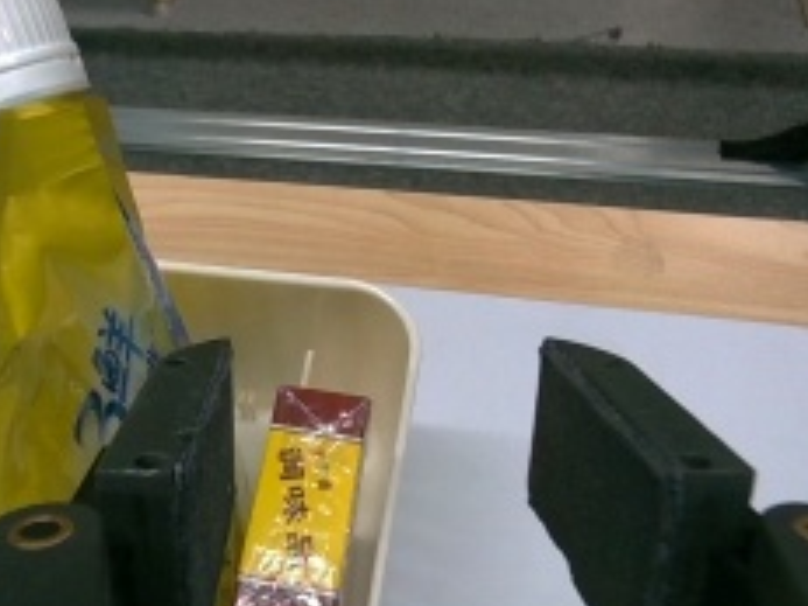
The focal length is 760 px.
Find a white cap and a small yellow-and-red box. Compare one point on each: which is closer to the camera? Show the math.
White cap: pixel (15, 43), depth ≈ 12.9 cm
Small yellow-and-red box: pixel (302, 516), depth ≈ 17.0 cm
Depths: 12.9 < 17.0
Answer: white cap
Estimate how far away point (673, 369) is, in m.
0.315
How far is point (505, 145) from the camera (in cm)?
117.7
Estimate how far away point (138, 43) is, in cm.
137.2
